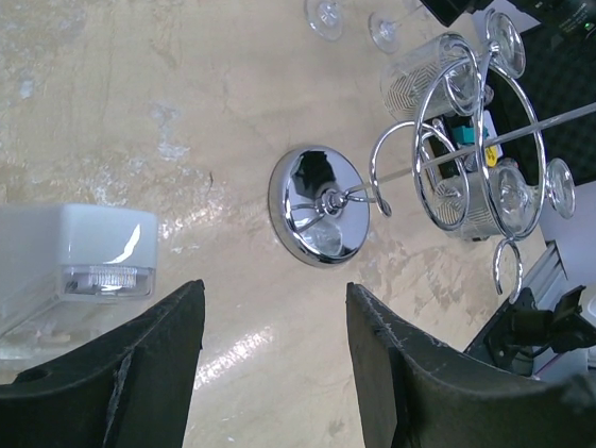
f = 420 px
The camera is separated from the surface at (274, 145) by 48 centimeters.
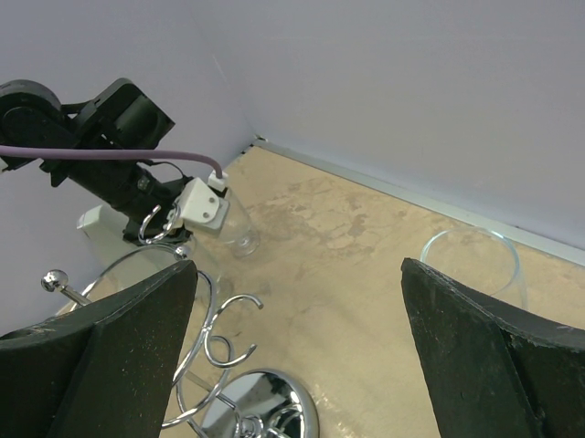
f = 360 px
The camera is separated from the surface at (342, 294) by 50 centimeters.
